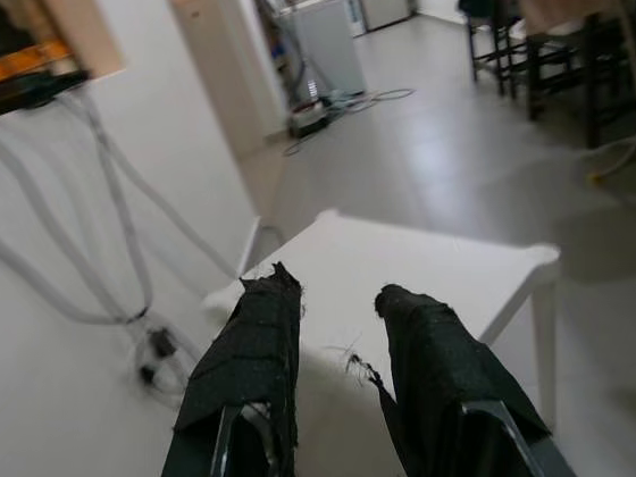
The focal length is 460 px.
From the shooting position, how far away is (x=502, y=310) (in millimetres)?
637

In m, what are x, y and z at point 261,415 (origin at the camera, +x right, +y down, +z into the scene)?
(-0.008, 0.024, 0.063)

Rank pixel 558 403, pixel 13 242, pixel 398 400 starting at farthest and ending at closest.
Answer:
pixel 558 403 > pixel 13 242 > pixel 398 400

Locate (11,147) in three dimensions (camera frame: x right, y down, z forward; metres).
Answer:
(-0.486, -0.145, 0.732)

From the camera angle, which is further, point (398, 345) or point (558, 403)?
point (558, 403)

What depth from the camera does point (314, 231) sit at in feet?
3.23

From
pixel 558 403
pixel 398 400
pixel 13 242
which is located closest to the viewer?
pixel 398 400

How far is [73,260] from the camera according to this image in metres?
0.80

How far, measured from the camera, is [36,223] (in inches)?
29.00

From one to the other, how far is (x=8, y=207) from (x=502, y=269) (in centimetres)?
74.9

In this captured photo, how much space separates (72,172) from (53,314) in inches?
10.72

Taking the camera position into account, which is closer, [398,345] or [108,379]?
[398,345]

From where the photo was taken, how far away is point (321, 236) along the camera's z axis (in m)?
0.96

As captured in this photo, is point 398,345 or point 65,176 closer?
point 398,345

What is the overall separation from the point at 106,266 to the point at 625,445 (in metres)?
1.00

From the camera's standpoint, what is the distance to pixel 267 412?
0.207 feet

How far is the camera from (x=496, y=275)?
71.0 centimetres

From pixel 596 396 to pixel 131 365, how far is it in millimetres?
897

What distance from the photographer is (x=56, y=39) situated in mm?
1020

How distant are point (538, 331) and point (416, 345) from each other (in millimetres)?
805

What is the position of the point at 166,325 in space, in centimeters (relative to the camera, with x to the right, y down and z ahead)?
(-33.9, 19.5, 103.9)

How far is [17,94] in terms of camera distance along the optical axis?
0.77 meters

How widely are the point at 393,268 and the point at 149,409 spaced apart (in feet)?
1.80
